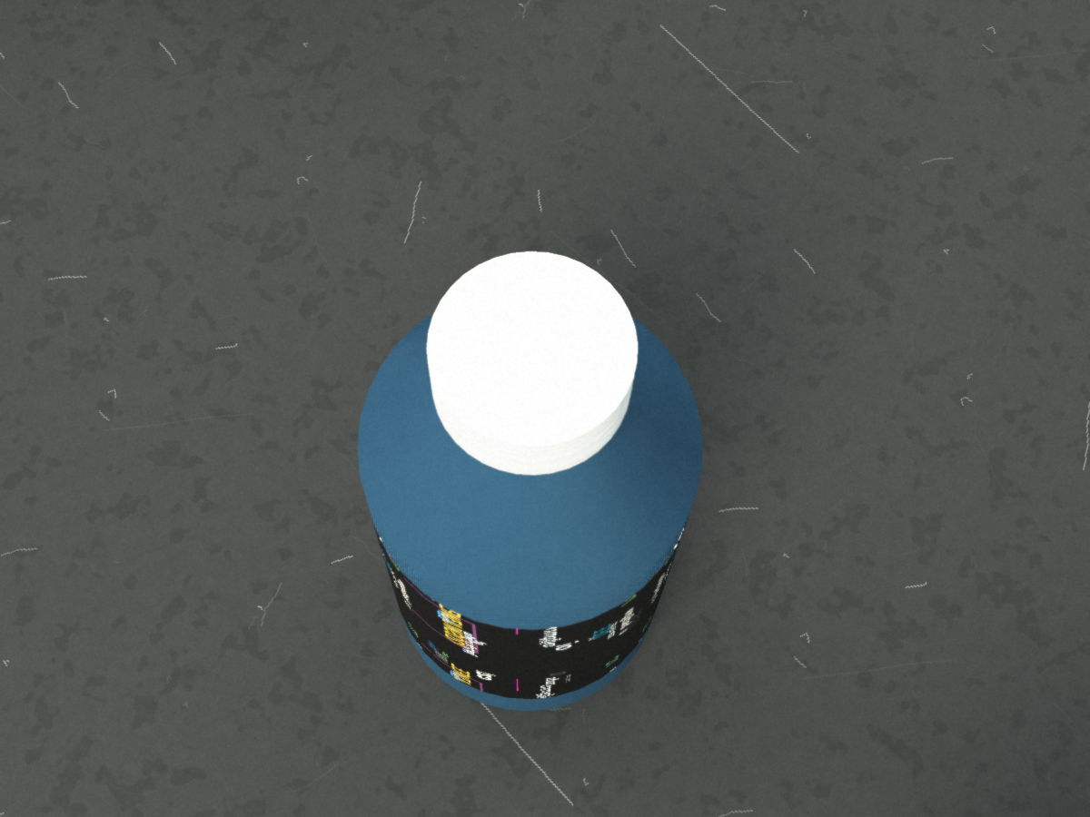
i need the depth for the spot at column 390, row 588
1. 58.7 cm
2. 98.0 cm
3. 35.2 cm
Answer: 3
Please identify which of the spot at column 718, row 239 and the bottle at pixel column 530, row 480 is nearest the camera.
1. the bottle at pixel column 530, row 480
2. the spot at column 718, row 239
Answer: 1
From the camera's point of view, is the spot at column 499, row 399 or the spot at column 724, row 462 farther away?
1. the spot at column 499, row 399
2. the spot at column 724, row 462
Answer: 2
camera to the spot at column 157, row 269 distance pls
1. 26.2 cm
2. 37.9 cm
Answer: 2
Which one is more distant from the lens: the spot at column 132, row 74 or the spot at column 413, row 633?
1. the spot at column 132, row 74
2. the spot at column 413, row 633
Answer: 1
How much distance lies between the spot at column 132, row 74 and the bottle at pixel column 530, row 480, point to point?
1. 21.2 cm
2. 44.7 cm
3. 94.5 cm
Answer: 1
